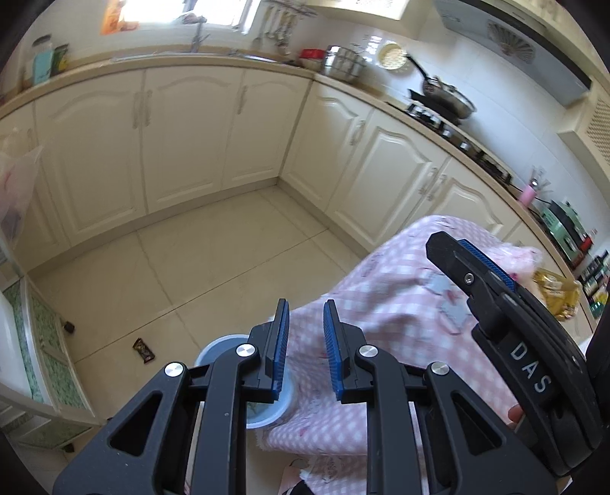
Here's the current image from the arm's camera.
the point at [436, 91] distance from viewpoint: 818 millimetres
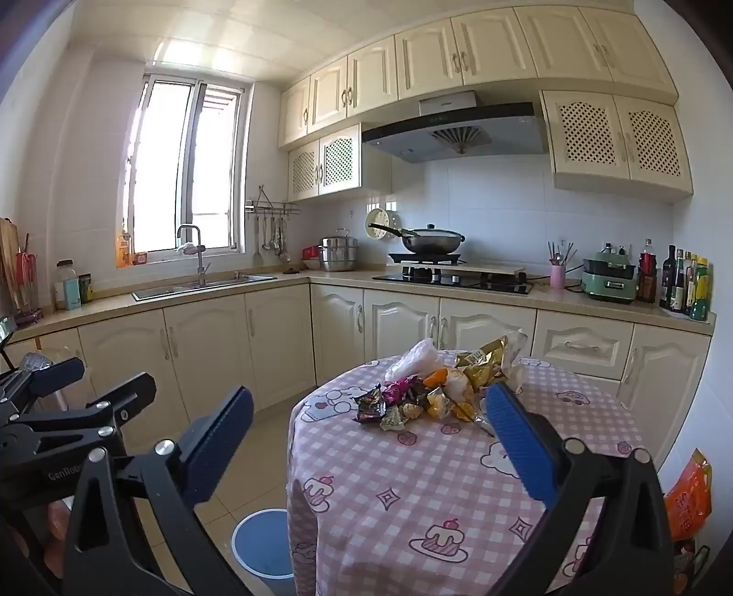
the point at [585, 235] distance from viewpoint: 1141 millimetres
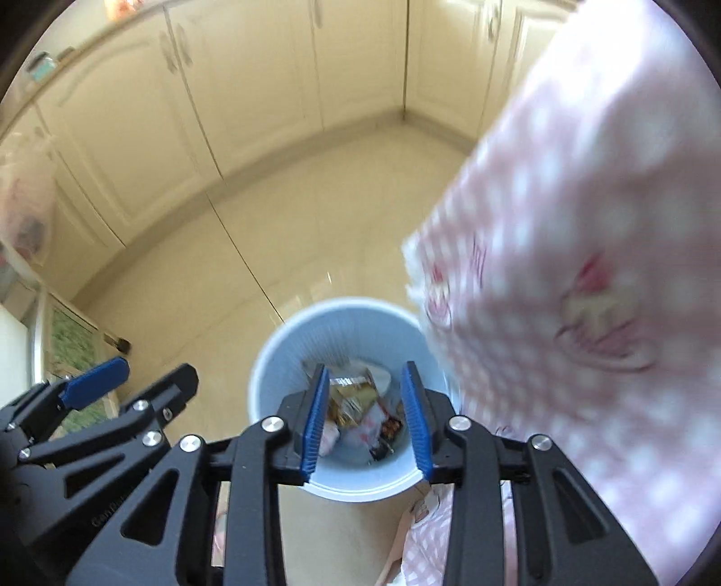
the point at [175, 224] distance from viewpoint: 803 millimetres
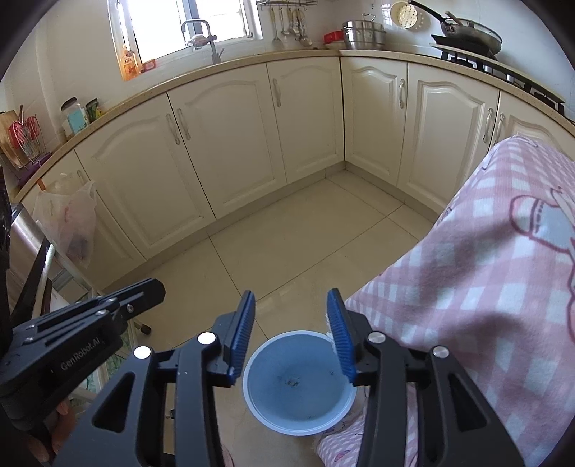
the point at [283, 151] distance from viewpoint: 1052 millimetres
